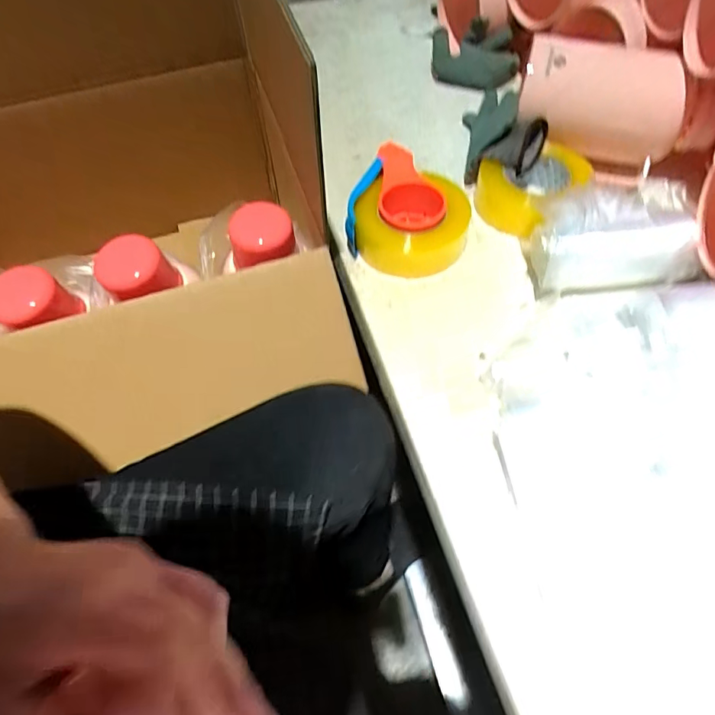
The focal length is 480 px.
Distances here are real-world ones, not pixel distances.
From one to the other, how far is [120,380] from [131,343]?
2.11 inches

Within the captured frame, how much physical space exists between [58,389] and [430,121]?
1.987ft

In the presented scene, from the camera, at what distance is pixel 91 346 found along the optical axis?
517 millimetres

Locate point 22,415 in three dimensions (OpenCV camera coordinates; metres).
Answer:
(-0.338, 0.058, 0.484)

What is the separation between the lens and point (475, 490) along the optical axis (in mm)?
428

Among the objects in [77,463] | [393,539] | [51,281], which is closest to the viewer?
[77,463]

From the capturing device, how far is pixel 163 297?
499 millimetres

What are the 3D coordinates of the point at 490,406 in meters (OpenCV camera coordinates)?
(0.128, 0.047, 0.464)

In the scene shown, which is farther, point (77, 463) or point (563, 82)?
point (563, 82)

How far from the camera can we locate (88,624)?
191mm

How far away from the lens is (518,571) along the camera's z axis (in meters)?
0.396

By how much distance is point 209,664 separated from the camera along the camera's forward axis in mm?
205

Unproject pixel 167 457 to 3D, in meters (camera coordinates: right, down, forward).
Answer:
(-0.171, 0.090, 0.433)

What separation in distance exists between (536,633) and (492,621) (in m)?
0.036

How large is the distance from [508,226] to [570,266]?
12.2 cm

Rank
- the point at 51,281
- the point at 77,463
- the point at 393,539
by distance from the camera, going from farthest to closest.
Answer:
the point at 393,539, the point at 51,281, the point at 77,463

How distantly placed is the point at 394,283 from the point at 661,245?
0.275m

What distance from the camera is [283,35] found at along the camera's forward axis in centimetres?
48.1

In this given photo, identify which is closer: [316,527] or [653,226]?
[316,527]

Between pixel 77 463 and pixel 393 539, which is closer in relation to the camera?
pixel 77 463

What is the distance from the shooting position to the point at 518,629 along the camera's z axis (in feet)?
1.217

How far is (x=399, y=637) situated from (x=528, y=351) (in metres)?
0.609

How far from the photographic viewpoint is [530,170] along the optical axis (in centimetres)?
60.9
